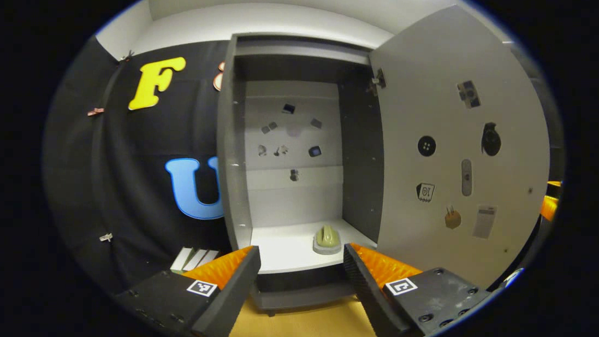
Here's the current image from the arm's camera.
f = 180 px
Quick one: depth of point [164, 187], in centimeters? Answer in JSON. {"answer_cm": 59.0}
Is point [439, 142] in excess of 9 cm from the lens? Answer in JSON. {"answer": true}
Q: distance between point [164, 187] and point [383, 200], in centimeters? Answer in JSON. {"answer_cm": 82.0}
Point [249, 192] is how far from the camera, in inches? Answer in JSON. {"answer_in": 23.4}
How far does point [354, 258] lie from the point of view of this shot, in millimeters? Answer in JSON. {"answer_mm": 116}
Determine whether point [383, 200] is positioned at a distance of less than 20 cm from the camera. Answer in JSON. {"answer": false}
